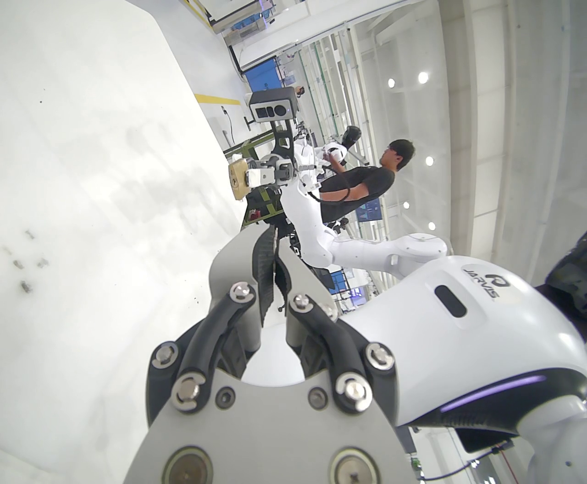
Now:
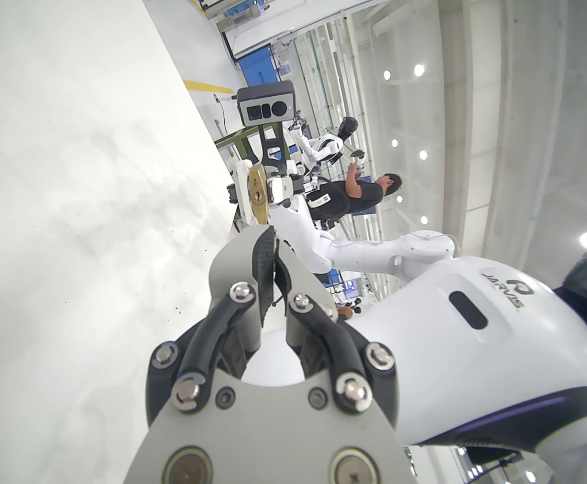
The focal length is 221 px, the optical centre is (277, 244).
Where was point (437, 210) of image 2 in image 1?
[445, 216]
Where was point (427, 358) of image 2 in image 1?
[414, 344]
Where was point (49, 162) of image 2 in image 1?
[98, 176]
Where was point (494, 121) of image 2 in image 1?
[499, 126]
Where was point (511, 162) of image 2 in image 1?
[517, 167]
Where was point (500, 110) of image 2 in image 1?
[505, 115]
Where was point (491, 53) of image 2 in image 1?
[493, 60]
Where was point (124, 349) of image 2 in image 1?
[155, 327]
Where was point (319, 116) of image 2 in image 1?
[324, 124]
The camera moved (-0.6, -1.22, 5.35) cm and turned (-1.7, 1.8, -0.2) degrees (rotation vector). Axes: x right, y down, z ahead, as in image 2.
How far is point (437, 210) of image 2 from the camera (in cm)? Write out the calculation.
In image 1: (445, 216)
Lens distortion: small
With the camera's turn undone = (445, 216) rotated by (1.7, -1.8, 0.2) degrees = (435, 211)
Disparity in x = 435 - 437 = -2 px, too small to triangulate
Depth ≈ 452.0 cm
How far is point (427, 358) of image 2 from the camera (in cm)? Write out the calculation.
In image 1: (414, 344)
Lens distortion: too large to triangulate
Depth ≈ 30.1 cm
